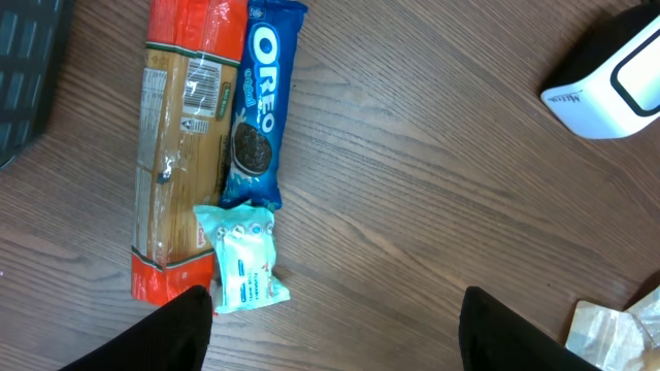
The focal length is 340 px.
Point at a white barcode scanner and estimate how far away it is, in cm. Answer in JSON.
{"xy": [601, 89], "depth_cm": 31.8}
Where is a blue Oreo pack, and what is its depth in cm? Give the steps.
Position in the image: (258, 103)
Endpoints: (234, 101), (287, 108)
Span in pixels = √((287 − 234)² + (108 − 101)²) = 53 px
Physical span ≈ 4.7 cm
Distance = focal length × physical span / span in pixels = 340 × 4.7 / 53 = 30.2 cm
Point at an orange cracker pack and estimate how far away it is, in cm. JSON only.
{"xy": [196, 39], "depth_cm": 25.9}
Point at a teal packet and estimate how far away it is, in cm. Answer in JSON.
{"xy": [237, 227], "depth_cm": 30.2}
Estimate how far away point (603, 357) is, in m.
0.443
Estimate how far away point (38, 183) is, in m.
0.307
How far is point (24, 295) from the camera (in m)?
0.329
